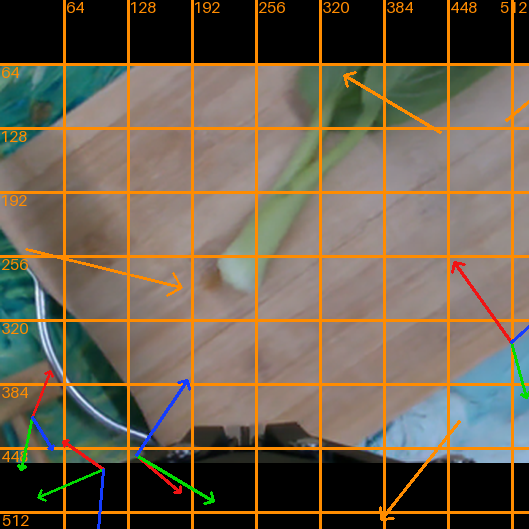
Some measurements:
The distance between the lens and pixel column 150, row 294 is 383 mm.
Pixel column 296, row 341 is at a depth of 386 mm.
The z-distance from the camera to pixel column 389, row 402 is 390 mm.
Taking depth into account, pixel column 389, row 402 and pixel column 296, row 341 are 60 mm apart.
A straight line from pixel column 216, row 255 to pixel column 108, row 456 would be 133 mm long.
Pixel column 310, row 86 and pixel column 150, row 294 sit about 137 mm from each other.
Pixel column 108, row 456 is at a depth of 410 mm.
